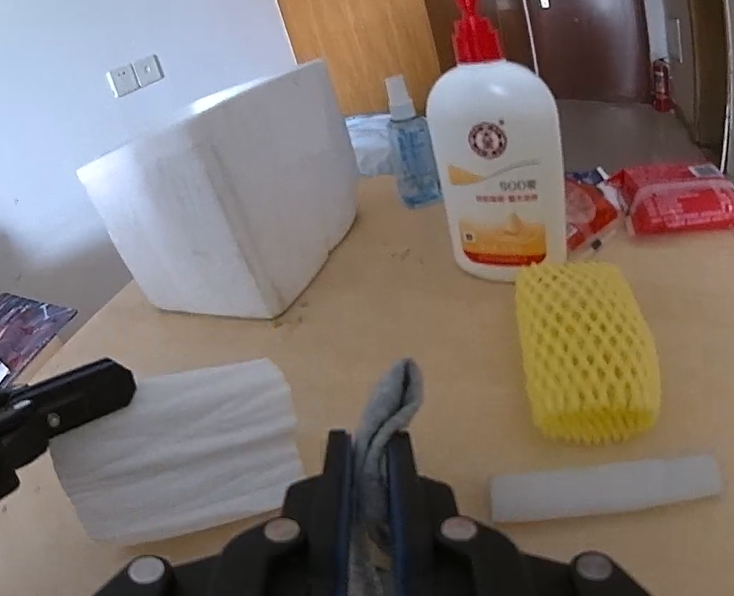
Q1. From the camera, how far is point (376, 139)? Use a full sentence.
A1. From the viewpoint of this photo, point (376, 139) is 145.1cm away.

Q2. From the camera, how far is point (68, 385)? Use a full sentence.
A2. From the viewpoint of this photo, point (68, 385) is 13.8cm away.

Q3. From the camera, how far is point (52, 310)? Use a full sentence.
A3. From the viewpoint of this photo, point (52, 310) is 50.8cm away.

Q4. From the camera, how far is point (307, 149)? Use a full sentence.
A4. From the viewpoint of this photo, point (307, 149) is 34.1cm away.

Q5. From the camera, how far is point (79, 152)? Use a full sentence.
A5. From the viewpoint of this photo, point (79, 152) is 93.5cm away.

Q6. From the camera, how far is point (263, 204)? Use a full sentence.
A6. From the viewpoint of this photo, point (263, 204) is 30.0cm away.

